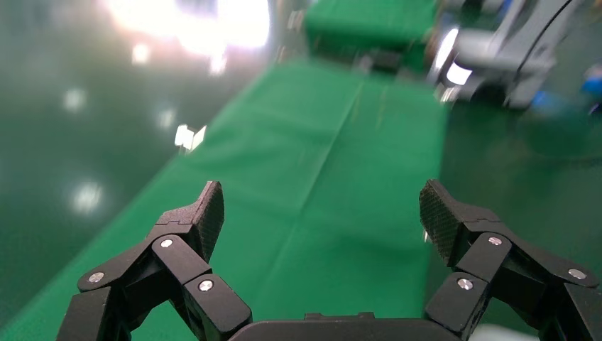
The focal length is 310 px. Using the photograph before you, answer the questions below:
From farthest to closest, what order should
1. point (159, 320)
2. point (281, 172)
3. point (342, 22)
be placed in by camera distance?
point (342, 22) → point (281, 172) → point (159, 320)

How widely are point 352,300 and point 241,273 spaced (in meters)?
0.196

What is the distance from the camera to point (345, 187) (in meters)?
0.687

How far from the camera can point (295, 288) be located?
20.84 inches

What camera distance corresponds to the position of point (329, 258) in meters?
0.574

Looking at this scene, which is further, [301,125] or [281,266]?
[301,125]

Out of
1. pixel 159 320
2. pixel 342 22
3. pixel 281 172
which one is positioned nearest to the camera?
pixel 159 320

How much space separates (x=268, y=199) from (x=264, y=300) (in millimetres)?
208

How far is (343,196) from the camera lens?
2.199 ft

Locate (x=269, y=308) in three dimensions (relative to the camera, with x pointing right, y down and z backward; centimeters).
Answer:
(-5.3, 21.9, -50.2)

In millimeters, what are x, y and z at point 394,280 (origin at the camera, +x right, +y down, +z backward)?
(169, 194, -561)

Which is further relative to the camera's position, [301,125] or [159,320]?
[301,125]

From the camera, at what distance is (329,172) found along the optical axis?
71.2 cm

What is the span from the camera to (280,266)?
552 millimetres

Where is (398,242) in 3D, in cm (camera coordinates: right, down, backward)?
(19.2, 13.6, -61.2)

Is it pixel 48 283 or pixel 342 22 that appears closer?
pixel 48 283

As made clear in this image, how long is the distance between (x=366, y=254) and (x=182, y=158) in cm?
44.3

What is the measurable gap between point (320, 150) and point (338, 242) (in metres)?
0.248

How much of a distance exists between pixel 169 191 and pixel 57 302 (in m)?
0.248

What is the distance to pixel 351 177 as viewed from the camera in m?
0.710

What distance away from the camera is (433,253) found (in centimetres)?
61.1

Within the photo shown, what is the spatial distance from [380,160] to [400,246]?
0.748 feet

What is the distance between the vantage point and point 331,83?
0.958m
